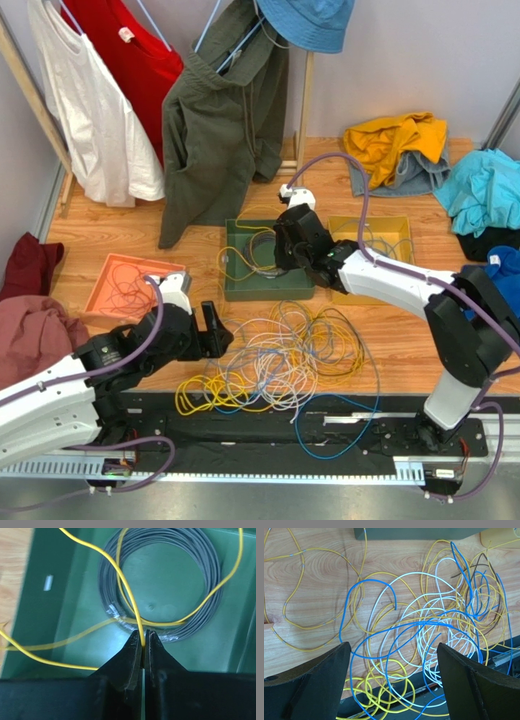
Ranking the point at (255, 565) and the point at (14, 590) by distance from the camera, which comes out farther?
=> The point at (14, 590) is further away.
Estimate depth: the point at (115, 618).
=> It's about 230mm away.
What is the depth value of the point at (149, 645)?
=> That's 114mm.
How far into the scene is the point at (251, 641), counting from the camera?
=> 193mm from the camera.
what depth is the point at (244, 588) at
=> Its depth is about 201mm.
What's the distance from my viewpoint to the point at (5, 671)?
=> Somewhere near 203mm.
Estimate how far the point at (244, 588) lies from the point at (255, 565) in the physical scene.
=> Looks like 23mm.
